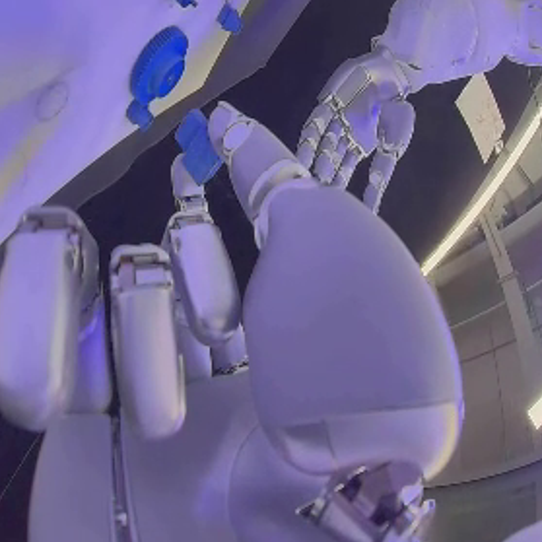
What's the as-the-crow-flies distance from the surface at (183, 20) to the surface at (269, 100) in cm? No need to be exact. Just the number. 66
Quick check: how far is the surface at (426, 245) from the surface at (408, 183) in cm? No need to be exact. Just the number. 28
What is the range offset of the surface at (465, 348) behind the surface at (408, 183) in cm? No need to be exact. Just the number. 150
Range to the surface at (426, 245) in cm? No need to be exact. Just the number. 110
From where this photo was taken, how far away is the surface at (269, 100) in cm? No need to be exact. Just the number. 76
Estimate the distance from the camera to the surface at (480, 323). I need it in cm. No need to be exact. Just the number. 240
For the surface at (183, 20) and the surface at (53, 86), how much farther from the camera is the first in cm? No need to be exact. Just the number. 7
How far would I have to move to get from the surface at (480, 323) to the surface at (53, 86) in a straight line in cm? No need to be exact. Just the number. 342
